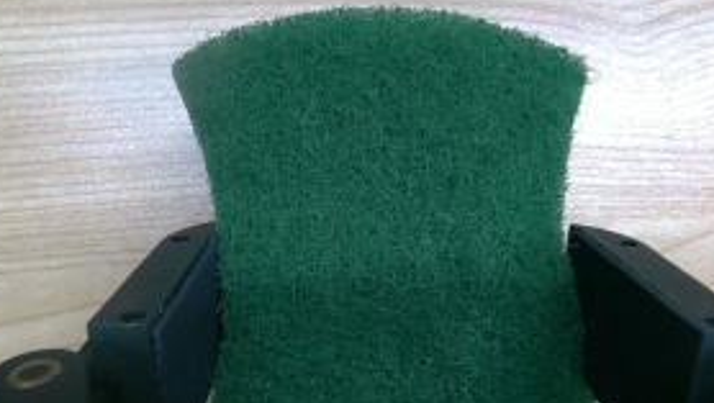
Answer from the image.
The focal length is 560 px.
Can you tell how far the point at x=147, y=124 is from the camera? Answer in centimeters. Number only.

12.2

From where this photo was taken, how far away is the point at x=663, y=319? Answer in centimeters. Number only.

7.1

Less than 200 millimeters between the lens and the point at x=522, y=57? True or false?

True

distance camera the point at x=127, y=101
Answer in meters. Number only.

0.122

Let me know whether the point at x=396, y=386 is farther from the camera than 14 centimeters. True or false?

False

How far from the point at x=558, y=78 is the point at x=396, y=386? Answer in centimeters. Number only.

5.1

